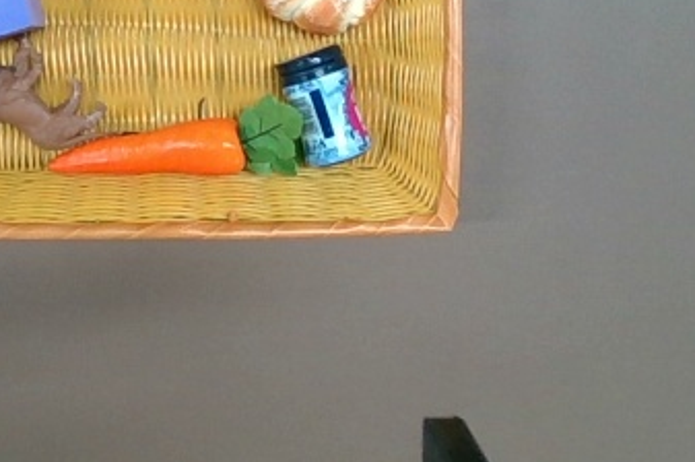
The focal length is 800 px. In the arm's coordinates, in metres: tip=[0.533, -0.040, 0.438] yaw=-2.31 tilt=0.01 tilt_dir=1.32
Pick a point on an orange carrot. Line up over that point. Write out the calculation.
Orange carrot: at (205, 147)
Going straight down, the gripper lands at: (229, 158)
Gap right in the image ≈ -0.017 m
Gap up in the image ≈ 0.007 m
Image right, in the arm's axes = (cos(yaw), sin(yaw)) = (cos(-2.31), sin(-2.31)) = (-0.674, -0.739)
Image up, in the arm's axes = (-sin(yaw), cos(yaw)) = (0.739, -0.674)
Move = gap right * image right + gap up * image up = -0.017 * (-0.674, -0.739) + 0.007 * (0.739, -0.674) = (0.017, 0.008) m
New position = tip + move = (0.533, -0.040) + (0.017, 0.008) = (0.550, -0.032) m
Distance to move = sqrt(0.017^2 + 0.008^2) = 0.019 m
Lined up before moving (within 0.02 m)? 0.019 < 0.02, so yes
